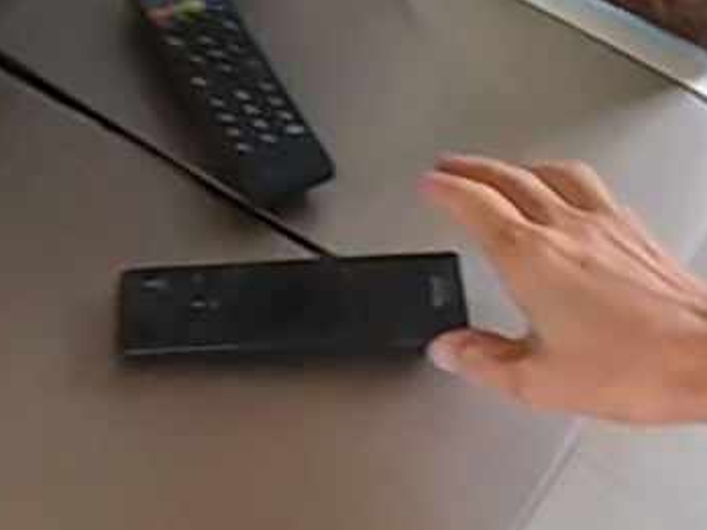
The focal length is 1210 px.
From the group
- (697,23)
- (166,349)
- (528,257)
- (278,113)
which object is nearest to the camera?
(528,257)

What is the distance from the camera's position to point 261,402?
1.689ft

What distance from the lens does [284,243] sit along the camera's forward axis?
21.99 inches

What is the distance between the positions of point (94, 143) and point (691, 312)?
0.297m

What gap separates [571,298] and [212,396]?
0.536 feet

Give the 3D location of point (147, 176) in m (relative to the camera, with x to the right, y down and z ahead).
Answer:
(-0.098, -0.042, 0.573)

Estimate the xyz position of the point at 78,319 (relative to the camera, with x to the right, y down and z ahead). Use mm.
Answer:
(-121, 24, 528)

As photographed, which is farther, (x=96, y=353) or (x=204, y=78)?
(x=204, y=78)

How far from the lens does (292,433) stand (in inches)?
20.28

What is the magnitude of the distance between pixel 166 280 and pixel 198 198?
0.056 meters

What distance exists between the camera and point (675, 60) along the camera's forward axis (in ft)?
2.107

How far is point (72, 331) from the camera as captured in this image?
0.525 m

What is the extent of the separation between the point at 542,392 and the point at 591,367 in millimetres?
20

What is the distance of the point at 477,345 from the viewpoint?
0.474 meters

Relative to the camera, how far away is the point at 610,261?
0.442 m

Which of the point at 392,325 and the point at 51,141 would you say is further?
the point at 51,141

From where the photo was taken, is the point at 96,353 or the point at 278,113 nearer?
the point at 96,353

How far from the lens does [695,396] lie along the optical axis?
0.415m

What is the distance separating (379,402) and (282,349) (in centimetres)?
4.7

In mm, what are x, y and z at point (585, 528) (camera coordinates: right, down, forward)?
(237, 270, 1235)

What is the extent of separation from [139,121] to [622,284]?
272 mm

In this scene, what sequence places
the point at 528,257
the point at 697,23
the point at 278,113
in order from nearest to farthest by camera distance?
the point at 528,257 < the point at 278,113 < the point at 697,23

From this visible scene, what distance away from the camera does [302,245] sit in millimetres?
561
